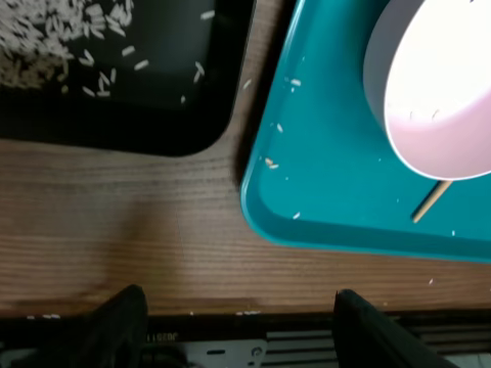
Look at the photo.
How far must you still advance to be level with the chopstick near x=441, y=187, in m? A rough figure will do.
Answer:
0.15
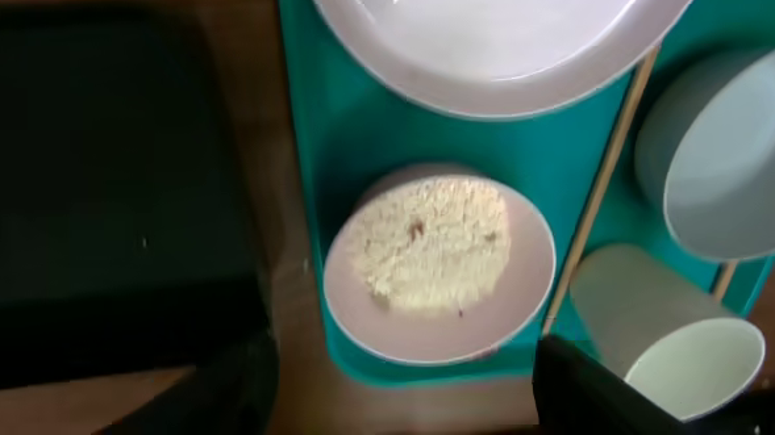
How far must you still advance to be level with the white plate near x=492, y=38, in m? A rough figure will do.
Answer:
0.15
